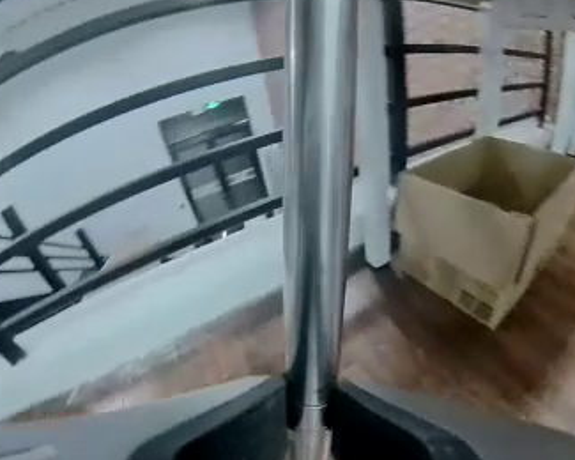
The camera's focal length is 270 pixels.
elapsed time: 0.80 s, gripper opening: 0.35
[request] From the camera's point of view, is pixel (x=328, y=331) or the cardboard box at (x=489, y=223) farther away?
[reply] the cardboard box at (x=489, y=223)
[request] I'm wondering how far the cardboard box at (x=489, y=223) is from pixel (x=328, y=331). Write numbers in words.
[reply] four hundred seventeen millimetres
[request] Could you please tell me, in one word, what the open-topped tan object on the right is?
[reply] Box
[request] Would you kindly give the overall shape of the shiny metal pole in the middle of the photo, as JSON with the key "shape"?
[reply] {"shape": "cylinder"}
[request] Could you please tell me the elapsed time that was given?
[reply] The elapsed time given is 0.80 s.
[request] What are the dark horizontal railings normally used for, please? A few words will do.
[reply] Preventing people from falling
